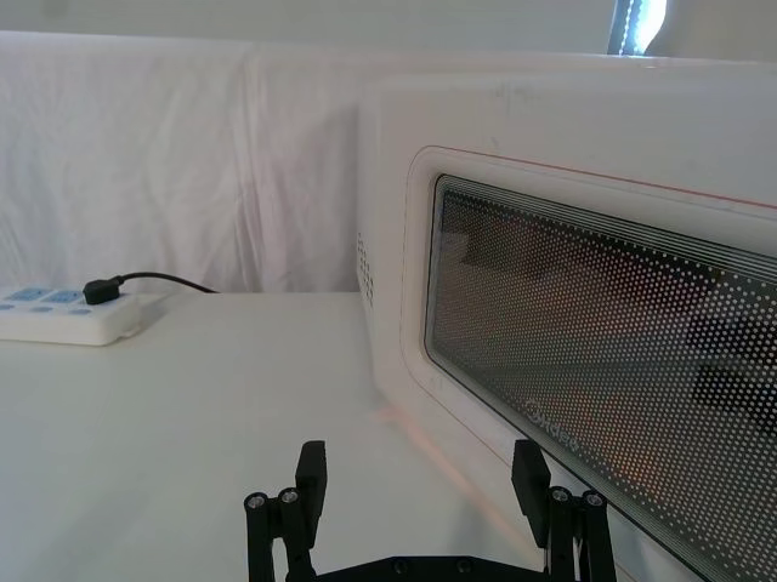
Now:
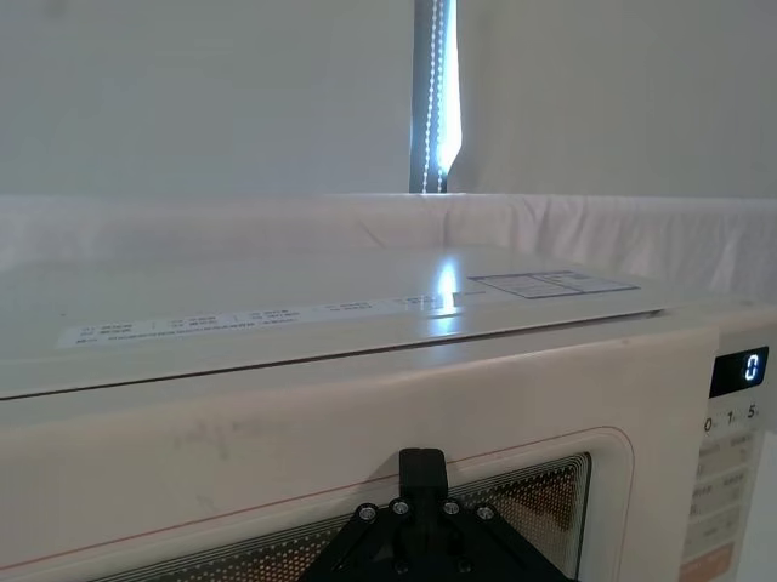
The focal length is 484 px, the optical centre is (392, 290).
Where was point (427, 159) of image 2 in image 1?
[625, 36]
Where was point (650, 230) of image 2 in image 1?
out of view
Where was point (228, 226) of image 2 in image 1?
[481, 71]
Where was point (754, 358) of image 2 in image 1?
out of view
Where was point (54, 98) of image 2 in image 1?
out of view
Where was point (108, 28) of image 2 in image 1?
out of view
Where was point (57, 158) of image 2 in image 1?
[337, 32]
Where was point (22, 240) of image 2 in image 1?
[353, 74]
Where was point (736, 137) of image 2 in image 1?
out of view
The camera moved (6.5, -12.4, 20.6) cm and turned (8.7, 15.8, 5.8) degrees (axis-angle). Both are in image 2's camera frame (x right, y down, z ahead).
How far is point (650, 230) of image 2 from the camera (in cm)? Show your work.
Same point in image 1: out of view, so can't triangulate
Depth ≈ 67.1 cm
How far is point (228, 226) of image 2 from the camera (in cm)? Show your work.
Same point in image 1: (481, 71)
Lens distortion: small
With the camera's turn undone = (481, 71) rotated by (-8.7, -15.8, -5.8) degrees = (328, 155)
Disparity in x = 328 - 228 = 100 px
Pixels from centre = 328 - 392 = -64 px
Depth = (focal length * move right - pixels from centre * move ahead) / disparity = (484 * 6.5 - (-64) * 20.6) / 100 = (3146 - (-1318.4)) / 100 = 4464.4 / 100 = 44.6 cm
